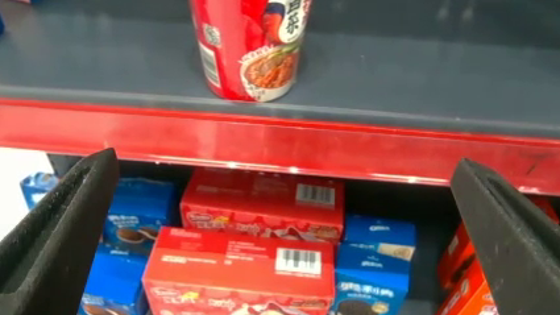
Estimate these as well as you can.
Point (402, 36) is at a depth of 41.9 centimeters.
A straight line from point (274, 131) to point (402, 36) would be 18.4 centimeters long.
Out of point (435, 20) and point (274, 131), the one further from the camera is point (435, 20).
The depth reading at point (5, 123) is 32.7 centimeters.
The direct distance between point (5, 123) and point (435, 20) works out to 40.0 centimeters.
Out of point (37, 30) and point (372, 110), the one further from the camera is point (37, 30).
